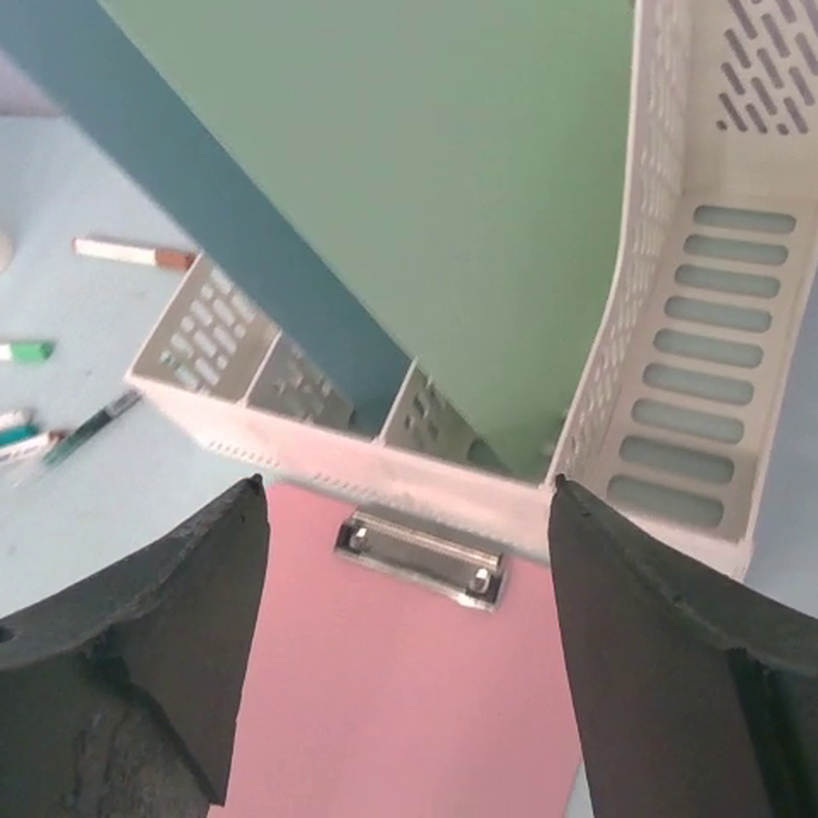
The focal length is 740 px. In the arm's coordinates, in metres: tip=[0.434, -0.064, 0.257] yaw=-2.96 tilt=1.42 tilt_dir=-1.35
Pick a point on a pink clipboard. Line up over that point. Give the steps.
Pink clipboard: pixel (406, 716)
Where the gripper would land: (541, 690)
Gap right in the image ≈ -0.068 m
Gap up in the image ≈ -0.010 m
Image right, in the arm's axes = (cos(yaw), sin(yaw)) = (cos(-2.96), sin(-2.96)) = (-0.984, -0.181)
Image up, in the arm's axes = (-sin(yaw), cos(yaw)) = (0.181, -0.984)
Move = gap right × image right + gap up × image up = -0.068 × (-0.984, -0.181) + (-0.010) × (0.181, -0.984) = (0.065, 0.022) m
Target = tip + move = (0.434, -0.064) + (0.065, 0.022) = (0.499, -0.042) m
Distance to move = √(0.065² + 0.022²) = 0.069 m
Lined up before the move (within 0.02 m)? 0.069 ≥ 0.02, so no
